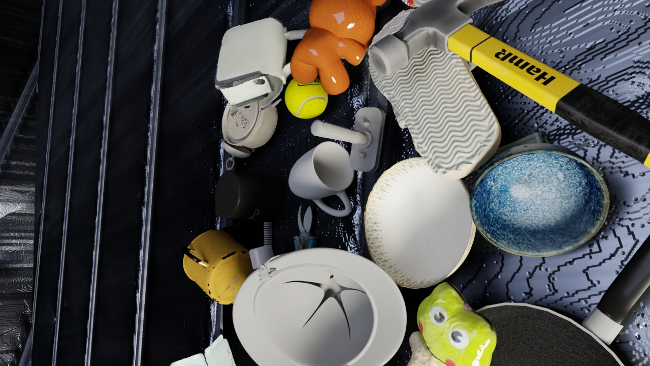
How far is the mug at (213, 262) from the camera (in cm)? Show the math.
Edge pixels: (182, 248), (235, 297)
Actual size ~ 12.0 cm
Apparent size = sqrt((235 - 182)**2 + (297 - 248)**2) = 72 px
Focal length ~ 470 px
Distance = focal length * actual size / apparent size = 470 * 12.0 / 72 = 78.3 cm
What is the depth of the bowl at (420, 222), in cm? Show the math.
Edge pixels: (420, 157), (420, 288)
Actual size ~ 15.0 cm
Apparent size = 288 - 157 = 131 px
Distance = focal length * actual size / apparent size = 470 * 15.0 / 131 = 53.8 cm
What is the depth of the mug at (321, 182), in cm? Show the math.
Edge pixels: (332, 141), (332, 215)
Actual size ~ 10.8 cm
Apparent size = 215 - 141 = 74 px
Distance = focal length * actual size / apparent size = 470 * 10.8 / 74 = 68.6 cm
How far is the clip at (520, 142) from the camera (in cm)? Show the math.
Edge pixels: (490, 159), (547, 140)
Actual size ~ 6.3 cm
Apparent size = sqrt((547 - 490)**2 + (159 - 140)**2) = 60 px
Distance = focal length * actual size / apparent size = 470 * 6.3 / 60 = 49.4 cm
